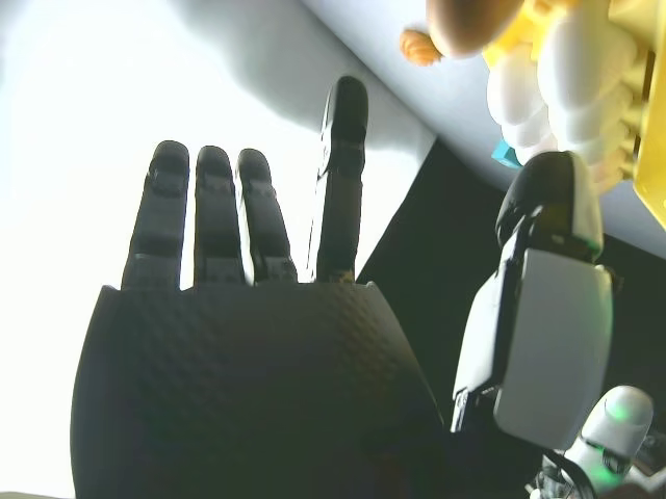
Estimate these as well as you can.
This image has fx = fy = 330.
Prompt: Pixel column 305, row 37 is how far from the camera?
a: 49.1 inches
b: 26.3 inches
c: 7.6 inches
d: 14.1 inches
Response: d: 14.1 inches

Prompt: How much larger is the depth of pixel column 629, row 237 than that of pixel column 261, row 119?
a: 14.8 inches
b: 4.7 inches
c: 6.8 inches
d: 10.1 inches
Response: c: 6.8 inches

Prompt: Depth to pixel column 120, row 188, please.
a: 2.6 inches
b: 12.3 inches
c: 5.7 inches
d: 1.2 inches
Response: b: 12.3 inches

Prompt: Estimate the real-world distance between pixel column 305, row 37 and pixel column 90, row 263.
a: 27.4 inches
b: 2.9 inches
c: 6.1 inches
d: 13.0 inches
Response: d: 13.0 inches

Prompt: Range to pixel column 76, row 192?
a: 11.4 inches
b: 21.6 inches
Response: a: 11.4 inches

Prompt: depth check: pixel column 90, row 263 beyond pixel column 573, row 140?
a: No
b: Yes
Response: b: Yes

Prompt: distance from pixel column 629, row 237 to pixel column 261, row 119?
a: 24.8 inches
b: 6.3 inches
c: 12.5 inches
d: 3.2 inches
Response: a: 24.8 inches

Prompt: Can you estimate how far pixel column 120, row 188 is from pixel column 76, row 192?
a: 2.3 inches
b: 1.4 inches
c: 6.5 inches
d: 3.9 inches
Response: b: 1.4 inches

